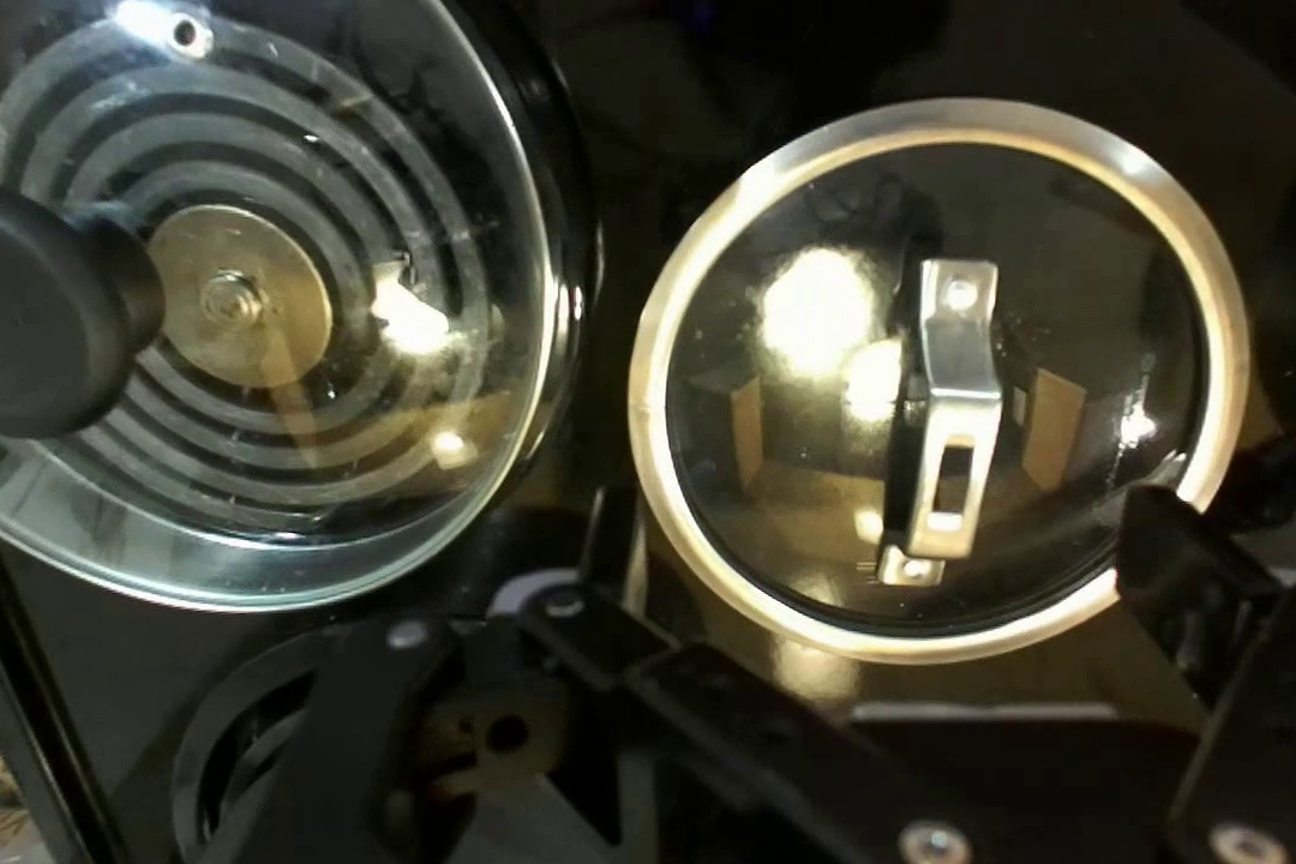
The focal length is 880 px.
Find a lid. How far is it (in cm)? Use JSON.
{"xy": [942, 349], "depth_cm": 22.7}
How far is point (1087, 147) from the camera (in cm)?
22.6
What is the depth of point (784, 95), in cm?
24.4
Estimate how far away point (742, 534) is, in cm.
28.5
